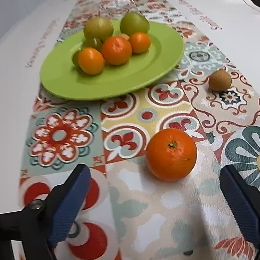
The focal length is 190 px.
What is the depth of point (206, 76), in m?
0.239
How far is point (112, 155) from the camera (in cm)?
17.2
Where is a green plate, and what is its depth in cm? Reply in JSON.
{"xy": [110, 88], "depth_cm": 20.8}
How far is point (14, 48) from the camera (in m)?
0.378
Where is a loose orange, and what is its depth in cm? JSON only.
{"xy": [171, 154], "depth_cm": 13.4}
